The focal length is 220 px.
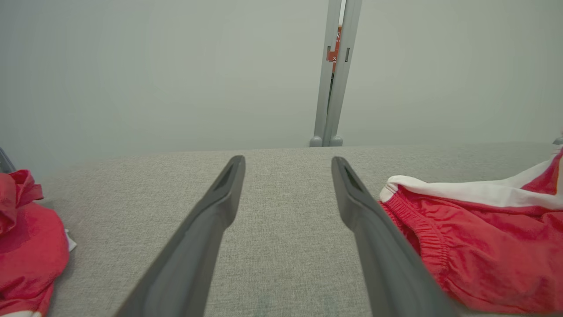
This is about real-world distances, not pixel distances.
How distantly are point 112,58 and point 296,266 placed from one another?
628mm

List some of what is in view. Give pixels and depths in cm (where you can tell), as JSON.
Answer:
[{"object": "garment", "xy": [479, 246]}, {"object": "grey post", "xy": [325, 75], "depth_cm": 58.3}]

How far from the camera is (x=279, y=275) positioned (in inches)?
6.85

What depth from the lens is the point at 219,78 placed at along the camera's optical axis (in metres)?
0.558

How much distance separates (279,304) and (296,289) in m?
0.017

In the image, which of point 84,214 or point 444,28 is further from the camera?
point 444,28

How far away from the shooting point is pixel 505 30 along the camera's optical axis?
557mm

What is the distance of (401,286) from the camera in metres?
0.054

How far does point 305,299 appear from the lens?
160 millimetres

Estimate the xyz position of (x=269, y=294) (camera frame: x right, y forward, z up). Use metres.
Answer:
(-0.008, 0.162, -0.109)

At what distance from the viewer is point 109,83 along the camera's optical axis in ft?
1.766

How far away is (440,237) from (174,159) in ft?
1.111

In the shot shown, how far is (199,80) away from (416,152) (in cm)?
51.7

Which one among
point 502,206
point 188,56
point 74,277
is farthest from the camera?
point 188,56

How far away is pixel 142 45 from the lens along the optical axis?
0.502m

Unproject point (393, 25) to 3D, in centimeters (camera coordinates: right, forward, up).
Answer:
(28.6, 53.2, 31.9)

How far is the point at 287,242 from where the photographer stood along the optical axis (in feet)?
0.656

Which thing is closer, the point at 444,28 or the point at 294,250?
the point at 294,250
